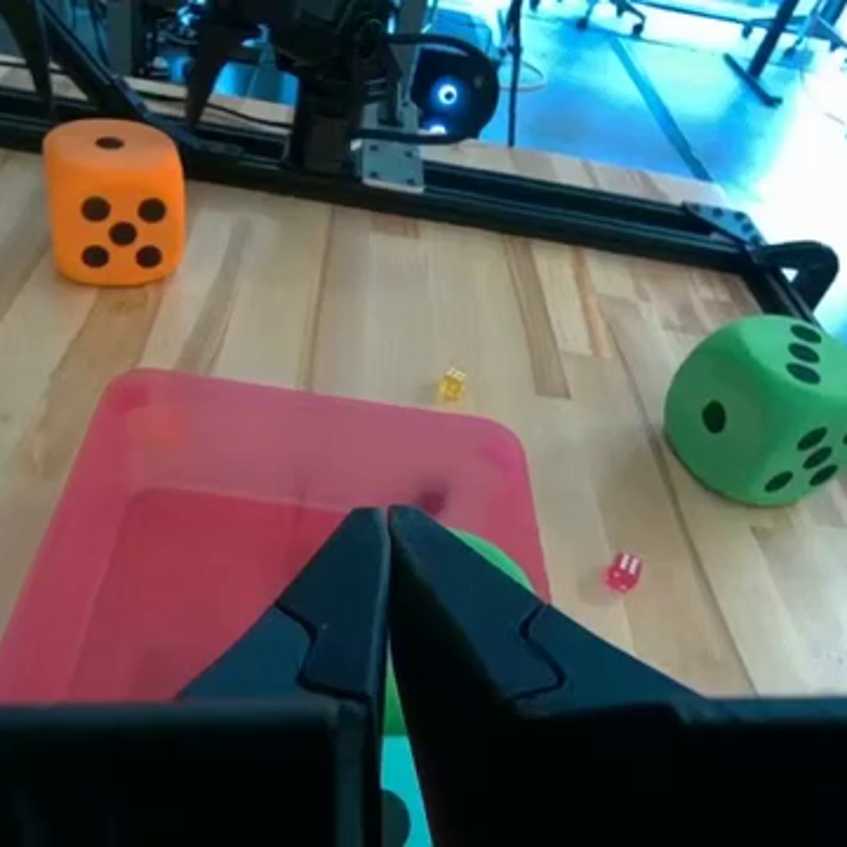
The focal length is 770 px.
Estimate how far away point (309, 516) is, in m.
0.378
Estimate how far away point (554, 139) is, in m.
3.075
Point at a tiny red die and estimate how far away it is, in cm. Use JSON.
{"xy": [622, 575], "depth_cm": 37.2}
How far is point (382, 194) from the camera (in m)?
0.617
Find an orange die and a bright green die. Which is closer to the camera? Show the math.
Orange die: at (114, 175), depth ≈ 44.9 cm
Bright green die: at (772, 396), depth ≈ 39.2 cm
Compare the depths: 39.2 < 44.9
Answer: bright green die
